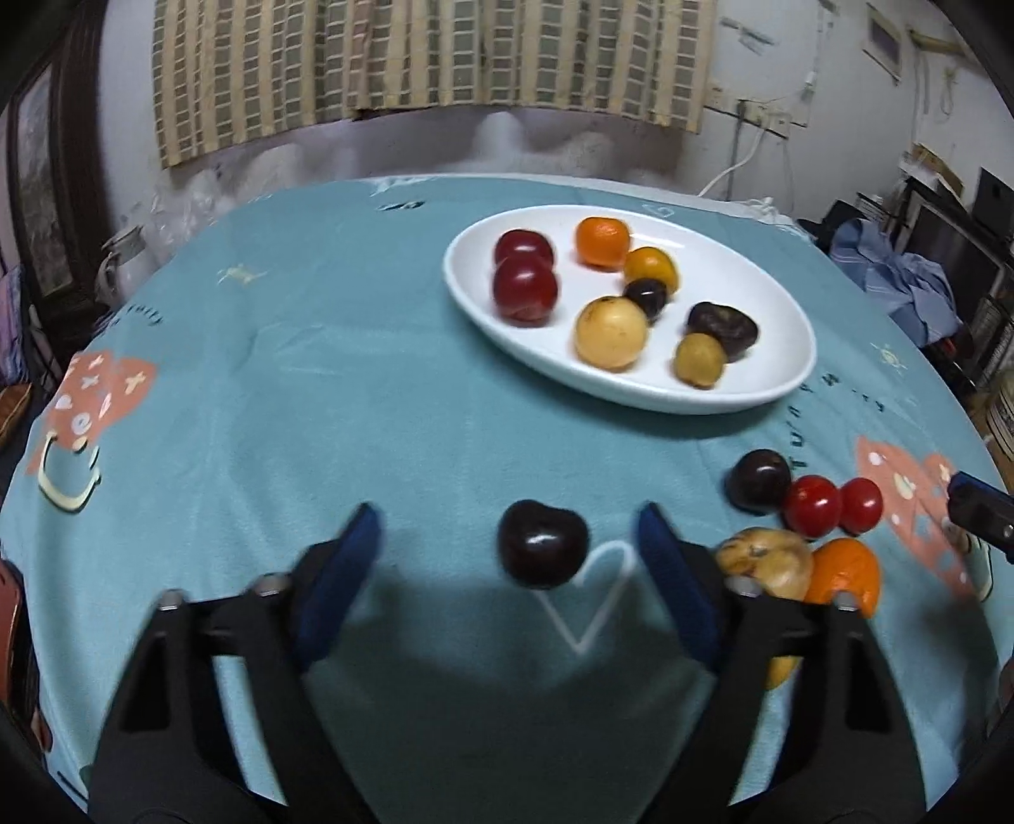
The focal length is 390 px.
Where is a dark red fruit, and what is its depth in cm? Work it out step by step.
Position in the image: (526, 290)
Opposite edges: (525, 254), (525, 324)
Apparent span = 324 - 254 = 70 px
Actual span ≈ 4.0 cm
Depth = focal length × actual span / apparent span = 390 × 4.0 / 70 = 22.3 cm
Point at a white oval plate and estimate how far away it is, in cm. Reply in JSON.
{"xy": [716, 273], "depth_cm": 29.1}
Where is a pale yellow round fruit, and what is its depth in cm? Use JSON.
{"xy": [610, 330], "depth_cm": 18.1}
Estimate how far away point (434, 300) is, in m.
0.247
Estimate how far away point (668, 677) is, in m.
0.102
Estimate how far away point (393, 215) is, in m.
0.354
